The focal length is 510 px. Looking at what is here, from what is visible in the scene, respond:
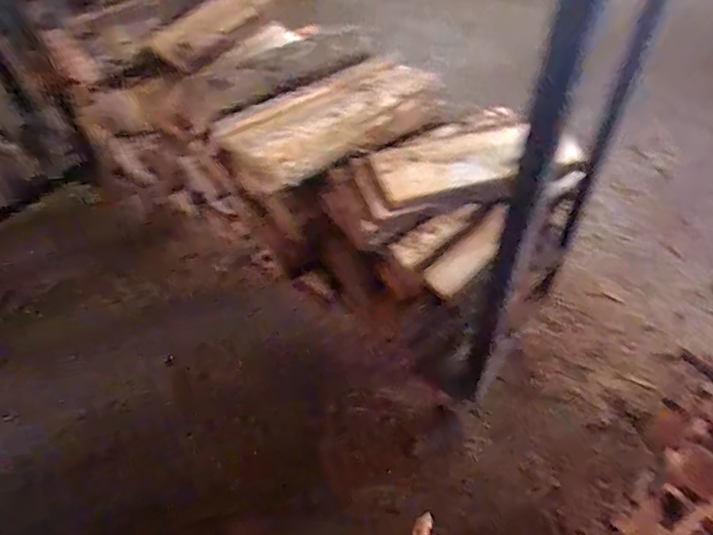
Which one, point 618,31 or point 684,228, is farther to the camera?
point 684,228

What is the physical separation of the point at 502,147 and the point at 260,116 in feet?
1.729

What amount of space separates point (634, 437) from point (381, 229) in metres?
0.869

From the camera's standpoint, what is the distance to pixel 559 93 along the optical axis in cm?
85.5

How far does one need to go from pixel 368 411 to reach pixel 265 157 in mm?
620

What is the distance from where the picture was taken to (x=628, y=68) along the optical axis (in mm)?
914

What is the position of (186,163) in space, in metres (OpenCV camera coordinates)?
(-0.463, -0.284, 1.433)

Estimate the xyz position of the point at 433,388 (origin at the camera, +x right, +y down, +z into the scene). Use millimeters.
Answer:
(183, 287, 1203)

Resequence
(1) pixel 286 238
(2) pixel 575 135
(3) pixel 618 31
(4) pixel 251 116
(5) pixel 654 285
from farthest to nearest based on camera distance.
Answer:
(5) pixel 654 285 > (1) pixel 286 238 > (4) pixel 251 116 > (2) pixel 575 135 > (3) pixel 618 31

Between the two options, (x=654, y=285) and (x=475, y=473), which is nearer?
(x=475, y=473)

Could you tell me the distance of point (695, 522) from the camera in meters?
0.692

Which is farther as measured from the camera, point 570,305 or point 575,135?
point 570,305

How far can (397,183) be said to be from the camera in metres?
1.045

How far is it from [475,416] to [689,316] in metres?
0.800

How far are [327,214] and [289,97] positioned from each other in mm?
283

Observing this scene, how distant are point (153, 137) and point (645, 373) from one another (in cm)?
158.3

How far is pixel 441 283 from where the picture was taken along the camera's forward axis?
105.1 centimetres

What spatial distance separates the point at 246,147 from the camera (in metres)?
1.060

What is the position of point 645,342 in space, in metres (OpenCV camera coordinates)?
(0.892, 0.231, 1.525)

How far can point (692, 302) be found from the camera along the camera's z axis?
1.584 meters

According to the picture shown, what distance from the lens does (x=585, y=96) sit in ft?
2.957

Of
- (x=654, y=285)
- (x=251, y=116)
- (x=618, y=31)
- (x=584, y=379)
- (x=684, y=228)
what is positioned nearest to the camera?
(x=618, y=31)

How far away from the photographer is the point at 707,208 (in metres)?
2.055
